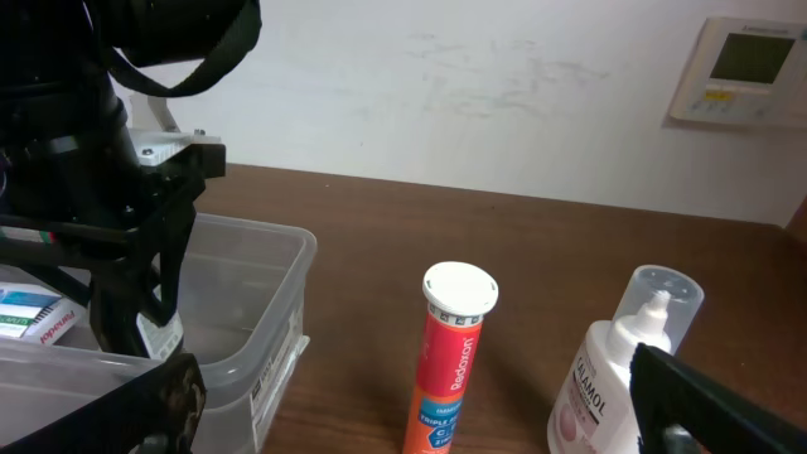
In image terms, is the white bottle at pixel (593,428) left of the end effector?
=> No.
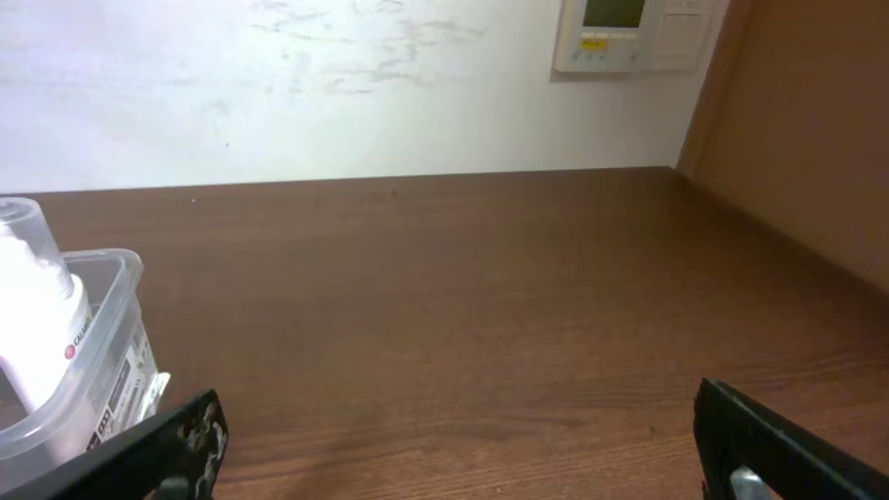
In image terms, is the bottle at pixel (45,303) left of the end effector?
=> Yes.
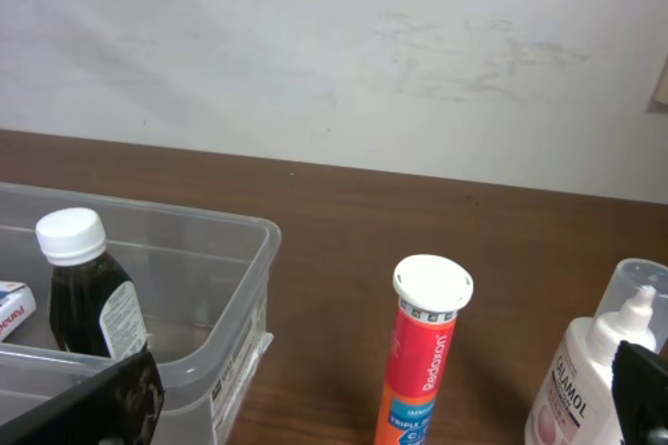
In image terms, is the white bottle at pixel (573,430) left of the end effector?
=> No.
